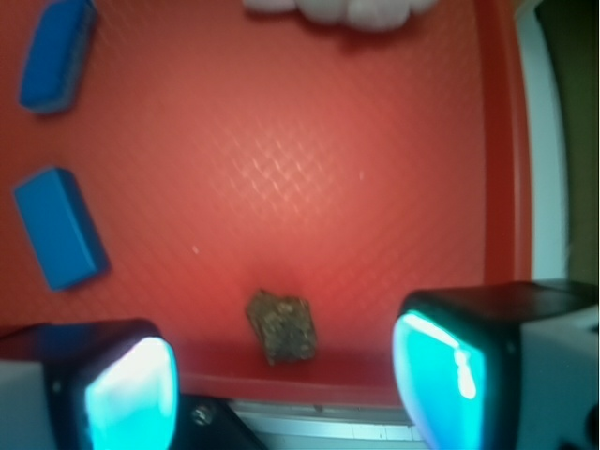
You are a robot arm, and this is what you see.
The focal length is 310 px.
Using depth, how far is pixel (334, 66) from pixel (170, 286)?
=> 0.155 m
What's the distance to pixel (201, 103) from the camera position?
=> 0.173 m
In this image, is pixel (219, 320) over 0.4 m away from the camera? Write 1 for yes and 0 for no.
=> 0
Please tell me the depth of pixel (264, 390) as seen from the camera.
=> 0.147 m
How far does pixel (162, 202) sit from pixel (264, 390)?
=> 0.111 m
how about pixel (334, 66), is it farther than 0.1 m from the camera
Write 1 for yes and 0 for no.
=> 1
distance from pixel (318, 68) to pixel (201, 103)?
=> 0.070 m
Please report the distance between the lens and pixel (162, 202).
=> 0.169 m
